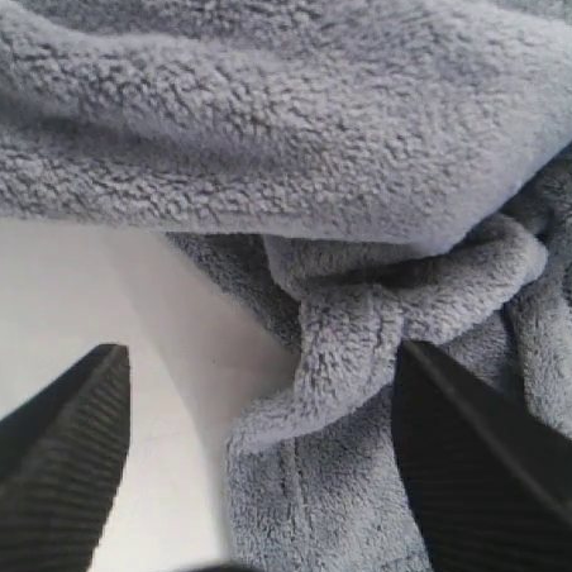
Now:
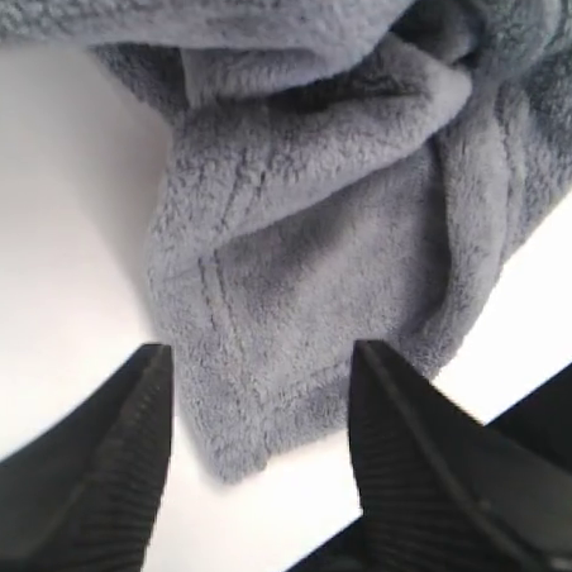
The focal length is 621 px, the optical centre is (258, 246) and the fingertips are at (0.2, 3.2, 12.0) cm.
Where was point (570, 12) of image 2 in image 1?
out of view
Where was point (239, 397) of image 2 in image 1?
out of view
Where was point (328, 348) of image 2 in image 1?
[400, 536]
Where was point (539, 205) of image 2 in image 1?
out of view
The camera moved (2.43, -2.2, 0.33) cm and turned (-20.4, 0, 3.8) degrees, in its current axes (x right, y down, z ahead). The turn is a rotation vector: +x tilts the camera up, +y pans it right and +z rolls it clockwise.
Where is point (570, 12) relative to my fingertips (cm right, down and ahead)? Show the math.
In image 1: out of view, so can't triangulate
Depth: about 15.9 cm
Right of the camera = (x - centre x) * depth / focal length = (570 - 258) * 15.9 / 621 = 8.0 cm
Down from the camera = (y - centre y) * depth / focal length = (12 - 246) * 15.9 / 621 = -6.0 cm
Offset = (right, down, depth) - fingertips = (8.0, -6.0, 15.9) - (0.2, 3.2, 12.0) = (7.8, -9.2, 3.9) cm
Would the fingertips close on that exact spot? no
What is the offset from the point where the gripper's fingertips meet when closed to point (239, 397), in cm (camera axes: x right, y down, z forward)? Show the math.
In image 1: out of view, so can't triangulate
Depth: about 20.4 cm
Right of the camera = (x - centre x) * depth / focal length = (239 - 258) * 20.4 / 621 = -0.6 cm
Down from the camera = (y - centre y) * depth / focal length = (397 - 246) * 20.4 / 621 = 5.0 cm
Offset = (right, down, depth) - fingertips = (-0.6, 5.0, 20.4) - (0.2, 3.2, 12.0) = (-0.8, 1.8, 8.4) cm
Would the fingertips close on that exact spot? no
